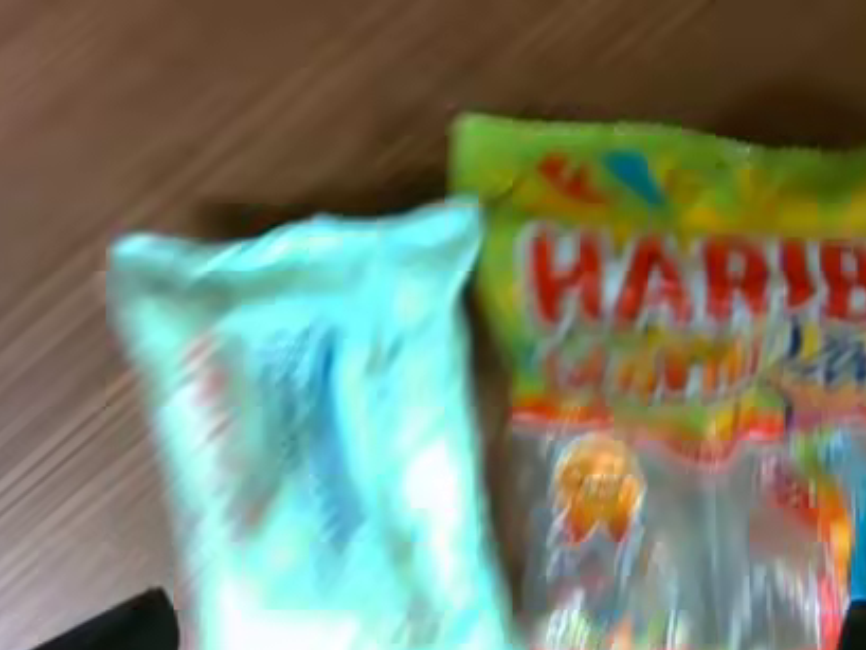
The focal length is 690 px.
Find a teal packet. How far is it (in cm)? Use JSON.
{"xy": [293, 329], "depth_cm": 15.0}
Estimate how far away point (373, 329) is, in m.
0.157
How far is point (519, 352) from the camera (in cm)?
17.9
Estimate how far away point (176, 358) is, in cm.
14.5
